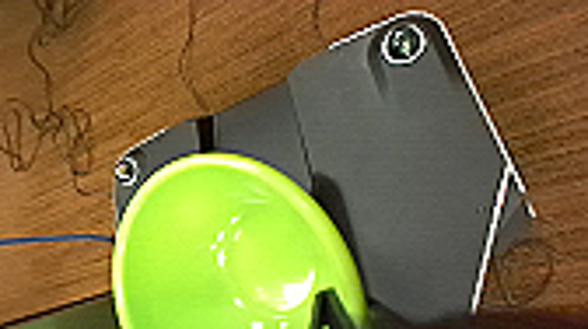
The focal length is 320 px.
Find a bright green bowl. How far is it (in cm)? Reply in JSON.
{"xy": [229, 246], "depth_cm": 16.1}
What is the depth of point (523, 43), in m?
0.538
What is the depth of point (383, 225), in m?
0.398
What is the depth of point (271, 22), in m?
0.804
